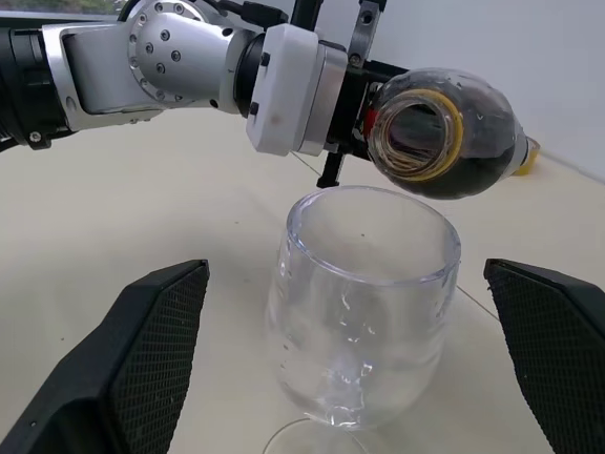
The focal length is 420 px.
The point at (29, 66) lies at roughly twenty-three centimetres from the camera.
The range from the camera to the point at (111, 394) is six centimetres.
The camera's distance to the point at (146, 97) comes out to twenty-five centimetres.
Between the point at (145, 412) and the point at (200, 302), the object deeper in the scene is the point at (200, 302).
